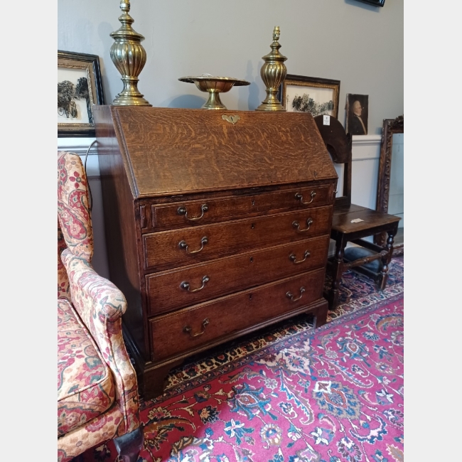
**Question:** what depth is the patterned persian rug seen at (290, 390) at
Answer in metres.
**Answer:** roughly 1.88 m

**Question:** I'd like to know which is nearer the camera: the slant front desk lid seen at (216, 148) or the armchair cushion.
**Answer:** the armchair cushion

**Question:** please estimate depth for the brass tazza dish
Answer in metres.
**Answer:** roughly 1.88 m

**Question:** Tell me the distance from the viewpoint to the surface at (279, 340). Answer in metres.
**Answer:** roughly 2.17 m

